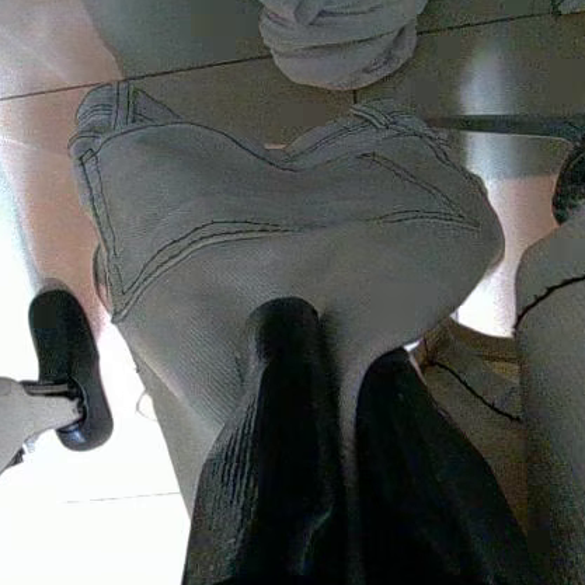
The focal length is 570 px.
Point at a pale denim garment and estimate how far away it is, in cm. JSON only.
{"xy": [338, 28], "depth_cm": 56.9}
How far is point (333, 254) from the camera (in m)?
0.123
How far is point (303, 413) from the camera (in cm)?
6.7
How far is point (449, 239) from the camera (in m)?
0.134
